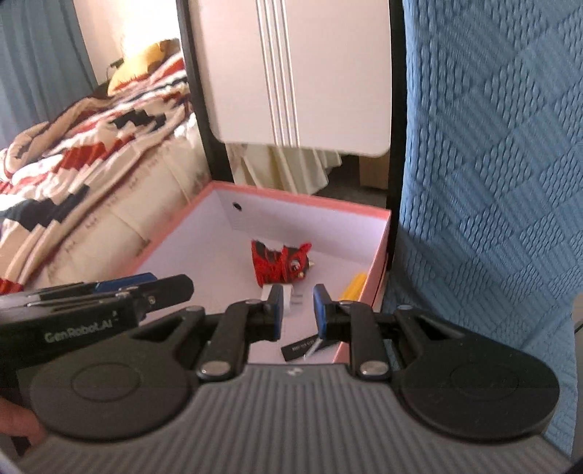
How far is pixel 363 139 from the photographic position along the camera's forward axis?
0.321 metres

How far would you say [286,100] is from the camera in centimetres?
33.6

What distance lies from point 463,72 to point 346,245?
29.5 cm

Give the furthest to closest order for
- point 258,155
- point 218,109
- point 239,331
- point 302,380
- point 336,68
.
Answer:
point 258,155, point 218,109, point 336,68, point 239,331, point 302,380

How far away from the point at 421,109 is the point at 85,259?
489 mm

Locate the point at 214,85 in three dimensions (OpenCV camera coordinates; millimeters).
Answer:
(-125, -219, 372)

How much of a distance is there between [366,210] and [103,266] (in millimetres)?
402

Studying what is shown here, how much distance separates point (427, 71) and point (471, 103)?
54mm

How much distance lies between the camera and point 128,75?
143.2 centimetres

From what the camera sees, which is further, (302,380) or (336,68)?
(336,68)

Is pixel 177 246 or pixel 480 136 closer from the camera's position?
pixel 480 136

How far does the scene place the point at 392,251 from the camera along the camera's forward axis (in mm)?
374

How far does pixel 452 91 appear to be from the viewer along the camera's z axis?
20.0cm

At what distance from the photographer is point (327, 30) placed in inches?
9.91

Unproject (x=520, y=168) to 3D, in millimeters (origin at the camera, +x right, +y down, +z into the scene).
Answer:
(249, -61, 212)

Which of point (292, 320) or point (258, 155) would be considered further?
point (258, 155)

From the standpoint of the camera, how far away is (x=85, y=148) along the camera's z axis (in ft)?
1.691

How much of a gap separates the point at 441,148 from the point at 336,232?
0.205 metres

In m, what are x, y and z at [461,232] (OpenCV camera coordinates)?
(0.211, 0.011, 0.291)

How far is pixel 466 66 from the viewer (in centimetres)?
17.9

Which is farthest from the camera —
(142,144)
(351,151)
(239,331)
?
(142,144)

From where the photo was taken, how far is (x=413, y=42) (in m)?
0.186

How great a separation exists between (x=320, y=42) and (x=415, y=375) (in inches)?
12.99
